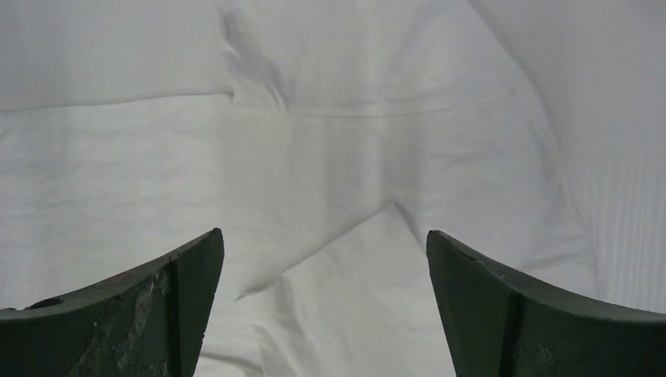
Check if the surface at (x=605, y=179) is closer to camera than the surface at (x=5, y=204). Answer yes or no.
Yes
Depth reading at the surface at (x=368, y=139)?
Looks like 10.0 inches.
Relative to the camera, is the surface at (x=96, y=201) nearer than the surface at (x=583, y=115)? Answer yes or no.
No
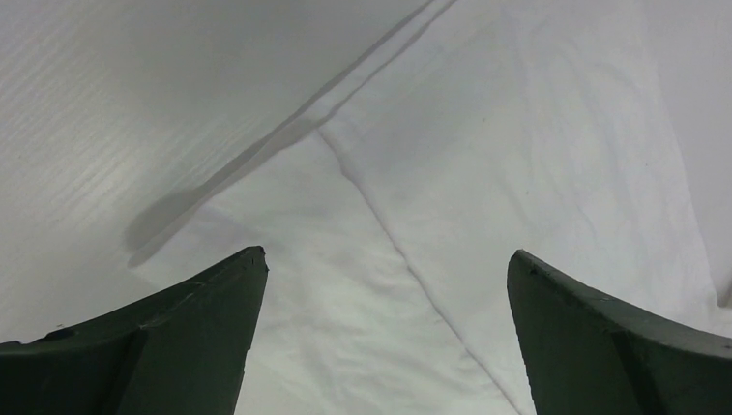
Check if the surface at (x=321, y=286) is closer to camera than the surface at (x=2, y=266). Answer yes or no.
No
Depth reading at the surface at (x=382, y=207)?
Looks like 9.7 inches.
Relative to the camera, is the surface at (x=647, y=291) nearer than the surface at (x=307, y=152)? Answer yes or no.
No
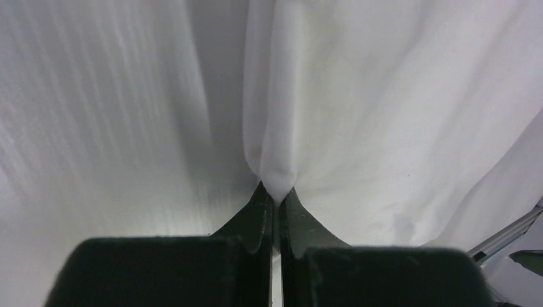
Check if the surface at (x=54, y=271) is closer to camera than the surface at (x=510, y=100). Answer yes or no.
Yes
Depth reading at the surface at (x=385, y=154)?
Looks like 7.5 inches.
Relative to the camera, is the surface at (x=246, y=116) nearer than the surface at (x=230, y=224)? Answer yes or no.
No
